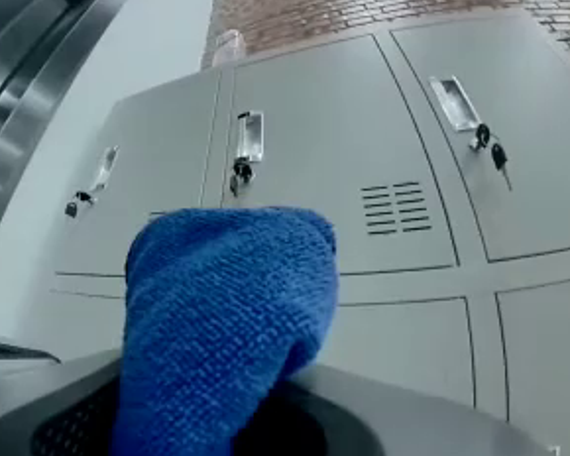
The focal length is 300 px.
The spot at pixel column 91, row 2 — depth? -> Looks like 55.6 centimeters.
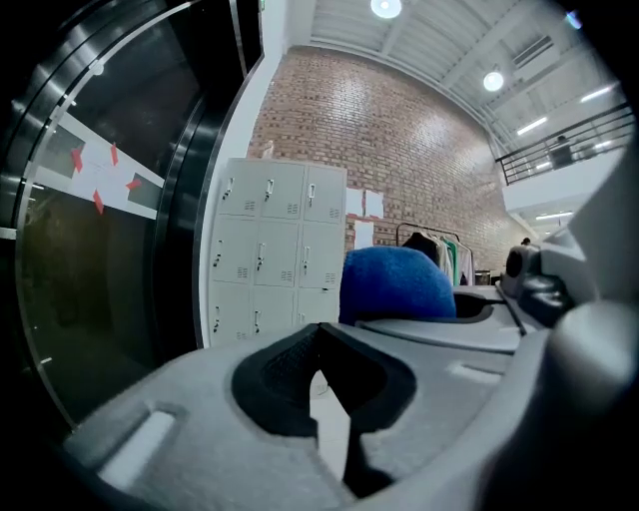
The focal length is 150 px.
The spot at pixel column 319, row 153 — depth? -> Looks like 149.7 centimeters.
